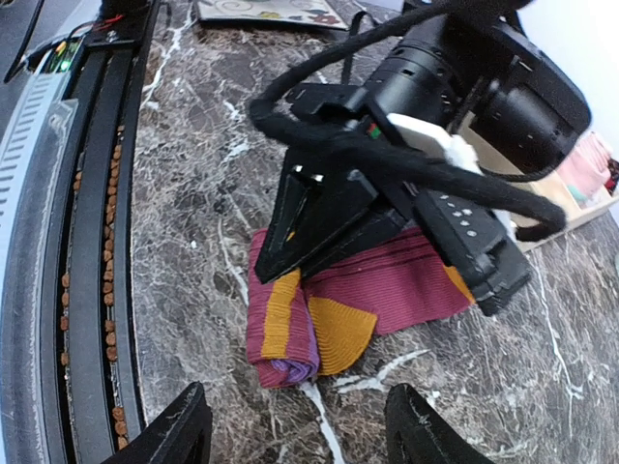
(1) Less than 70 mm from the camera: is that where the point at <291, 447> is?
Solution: no
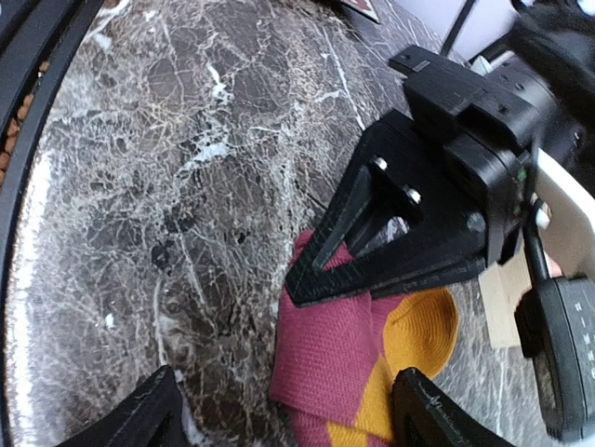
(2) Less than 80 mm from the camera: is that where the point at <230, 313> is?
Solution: no
